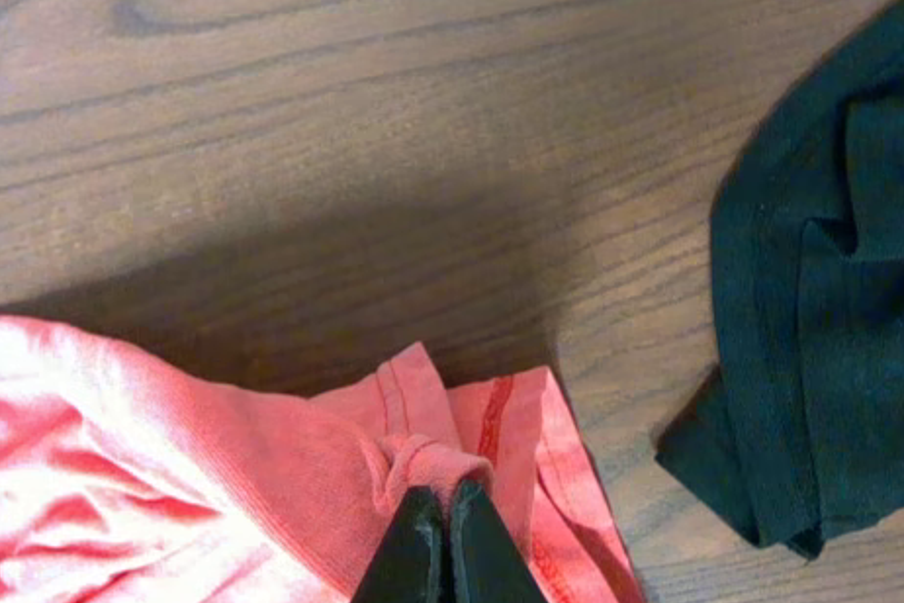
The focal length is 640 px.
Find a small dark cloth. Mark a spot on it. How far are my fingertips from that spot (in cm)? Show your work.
Where the fingertips would meet: at (438, 533), depth ≈ 9.5 cm
Small dark cloth: at (891, 218), depth ≈ 19.0 cm
Ahead = object depth − fingertip depth = 19.0 − 9.5 = 9.5 cm
Right of the fingertips ≈ 13.6 cm
Down from the fingertips ≈ -6.0 cm
Distance = √(ahead² + right² + down²) = √(9.5² + 13.6² + (-6.0)²) = 17.6 cm
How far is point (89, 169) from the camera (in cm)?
27.1
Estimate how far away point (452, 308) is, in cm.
23.9
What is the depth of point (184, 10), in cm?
26.7
